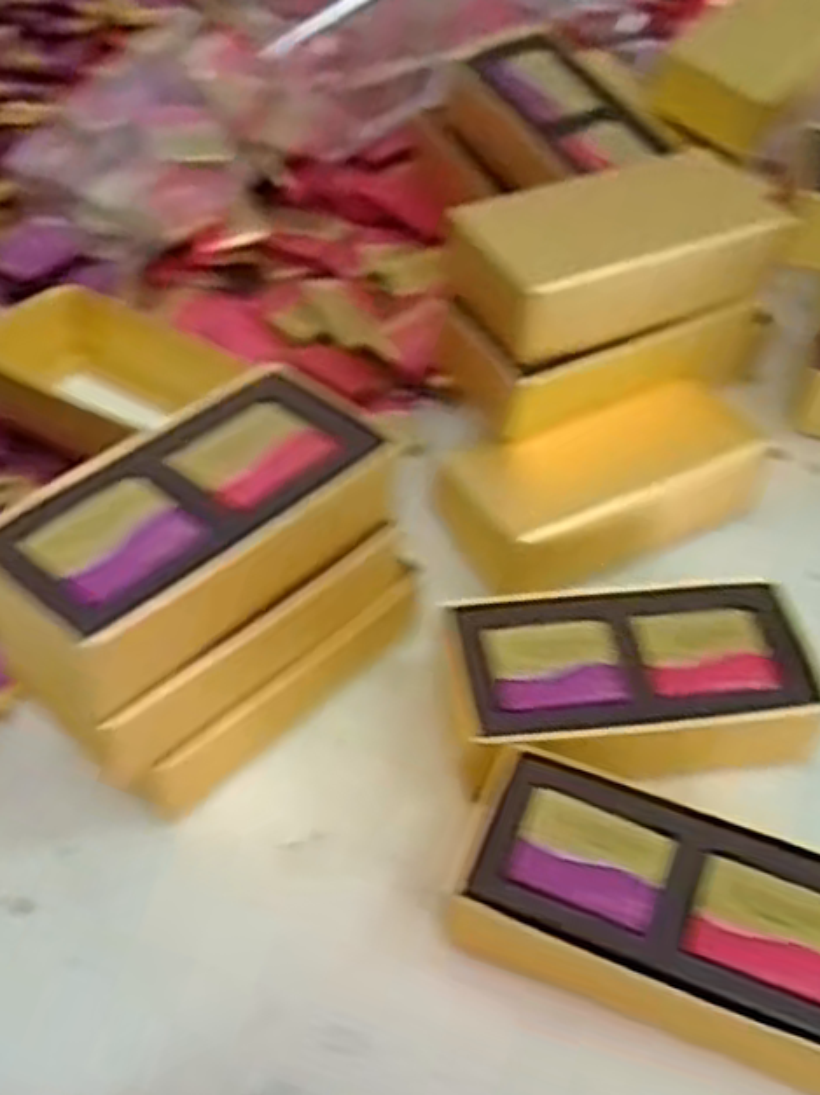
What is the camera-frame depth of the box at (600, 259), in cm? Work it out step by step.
Edges: (453, 295), (789, 213)
Real size across the view ≈ 12.6 cm
Size in the image = √((789 − 453)² + (295 − 213)²) = 346 px
Focal length ≈ 1180 px
Depth = focal length × real size / size in the image = 1180 × 12.6 / 346 = 43.0 cm
